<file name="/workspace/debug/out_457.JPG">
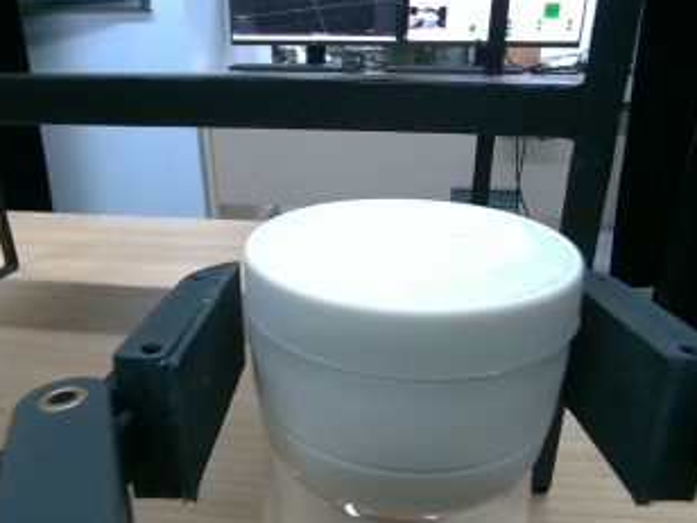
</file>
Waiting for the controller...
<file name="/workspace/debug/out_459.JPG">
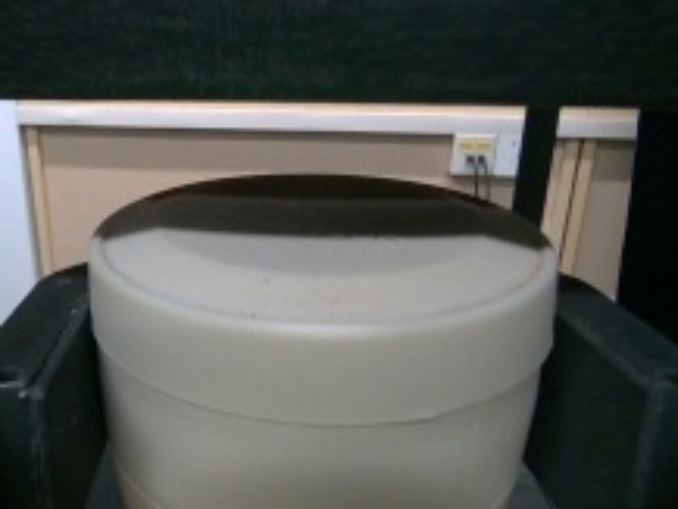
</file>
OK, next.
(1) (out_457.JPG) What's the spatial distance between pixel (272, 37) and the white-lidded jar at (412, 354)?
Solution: 1825 millimetres
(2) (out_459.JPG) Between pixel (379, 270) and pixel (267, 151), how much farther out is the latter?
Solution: 1372 millimetres
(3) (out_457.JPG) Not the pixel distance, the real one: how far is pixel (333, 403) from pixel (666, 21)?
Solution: 1296 millimetres
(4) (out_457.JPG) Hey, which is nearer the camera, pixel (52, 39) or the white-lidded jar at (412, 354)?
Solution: The white-lidded jar at (412, 354)
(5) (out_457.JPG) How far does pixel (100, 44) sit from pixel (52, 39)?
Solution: 151 millimetres
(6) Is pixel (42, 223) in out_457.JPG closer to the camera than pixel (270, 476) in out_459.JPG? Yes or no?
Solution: No
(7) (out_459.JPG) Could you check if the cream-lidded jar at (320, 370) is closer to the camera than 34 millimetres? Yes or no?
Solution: No
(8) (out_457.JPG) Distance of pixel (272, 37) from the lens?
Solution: 1689 millimetres
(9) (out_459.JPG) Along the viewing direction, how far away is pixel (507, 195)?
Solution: 1450 millimetres
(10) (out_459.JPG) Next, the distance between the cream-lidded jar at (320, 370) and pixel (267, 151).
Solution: 1410 millimetres
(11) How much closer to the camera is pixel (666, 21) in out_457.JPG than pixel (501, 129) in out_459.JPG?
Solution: 364 millimetres
